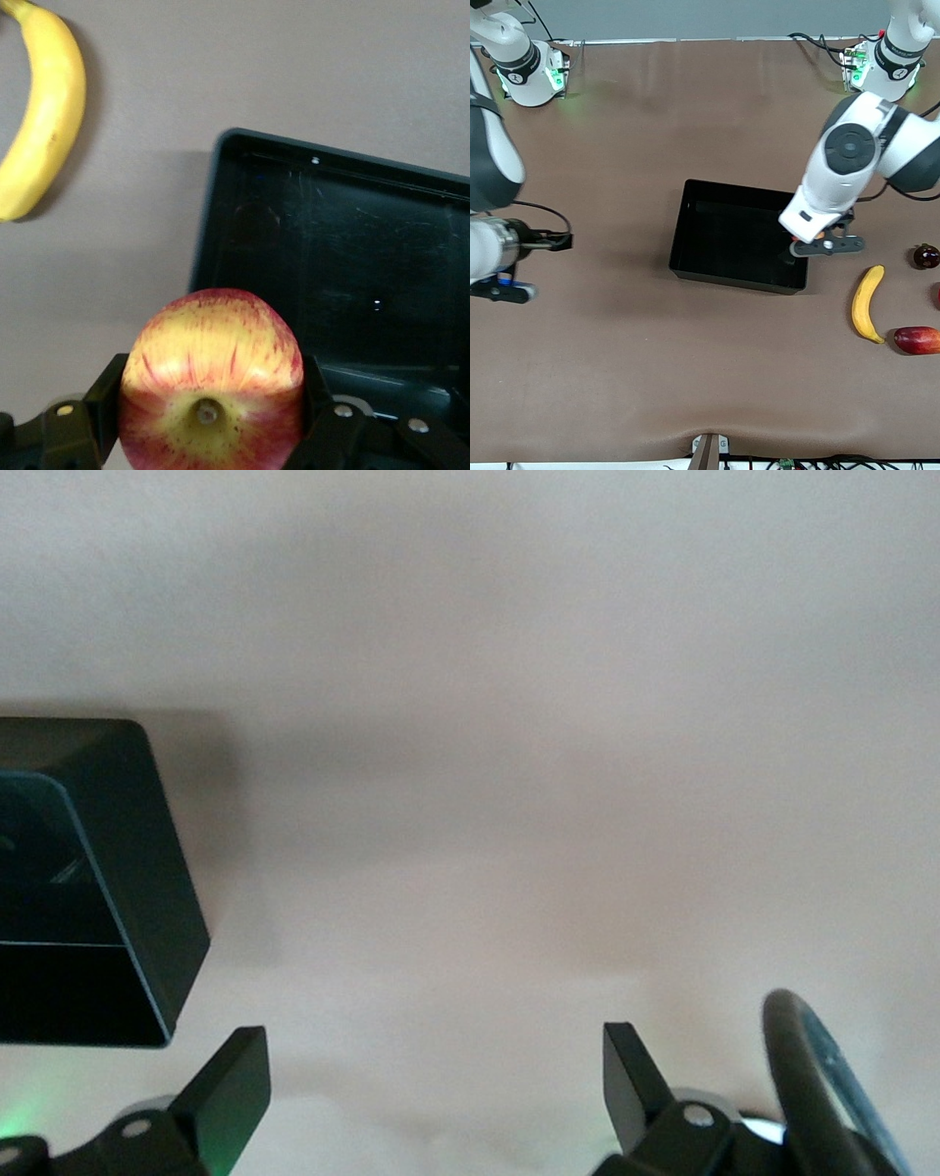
1. how far to the box at pixel (x=87, y=897) from the fingertips
0.438 m
